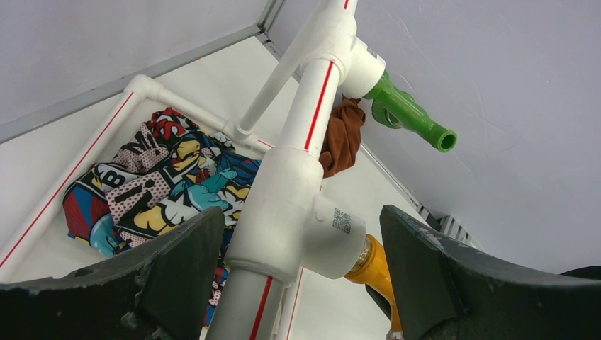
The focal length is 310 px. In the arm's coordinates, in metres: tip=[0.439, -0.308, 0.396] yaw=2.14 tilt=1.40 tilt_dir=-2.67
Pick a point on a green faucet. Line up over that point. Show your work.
Green faucet: pixel (397, 112)
Going straight down, the gripper lands at: (301, 208)
Error right in the image ≈ 0.102 m
Error up in the image ≈ 0.111 m
Image right, in the arm's axes = (cos(yaw), sin(yaw)) = (cos(2.14), sin(2.14)) = (-0.539, 0.842)
Image up, in the arm's axes = (-sin(yaw), cos(yaw)) = (-0.842, -0.539)
Move = error right × image right + error up × image up = 0.102 × (-0.539, 0.842) + 0.111 × (-0.842, -0.539) = (-0.148, 0.026) m
New position = tip + move = (0.439, -0.308) + (-0.148, 0.026) = (0.291, -0.282) m
Length of the move = √((-0.148)² + 0.026²) = 0.150 m
Lined up before the move (within 0.02 m)? 0.150 ≥ 0.02, so no
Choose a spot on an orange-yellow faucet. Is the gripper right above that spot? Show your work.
Orange-yellow faucet: pixel (370, 274)
Going straight down, the gripper lands at: (301, 208)
Error right in the image ≈ 0.049 m
Error up in the image ≈ -0.025 m
Image right, in the arm's axes = (cos(yaw), sin(yaw)) = (cos(2.14), sin(2.14)) = (-0.539, 0.842)
Image up, in the arm's axes = (-sin(yaw), cos(yaw)) = (-0.842, -0.539)
Move = error right × image right + error up × image up = 0.049 × (-0.539, 0.842) + (-0.025) × (-0.842, -0.539) = (-0.005, 0.055) m
New position = tip + move = (0.439, -0.308) + (-0.005, 0.055) = (0.434, -0.253) m
Length of the move = √((-0.005)² + 0.055²) = 0.055 m
Lined up (within 0.02 m)? 0.055 ≥ 0.02, so no
